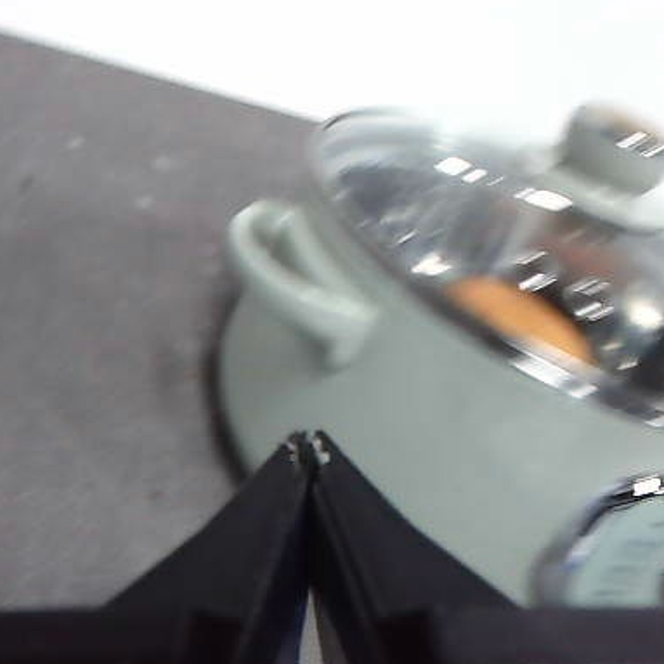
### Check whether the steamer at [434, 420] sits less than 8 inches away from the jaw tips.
Yes

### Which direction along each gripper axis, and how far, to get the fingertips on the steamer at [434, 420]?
Right 1.7 inches, then down 2.4 inches, then forward 4.7 inches

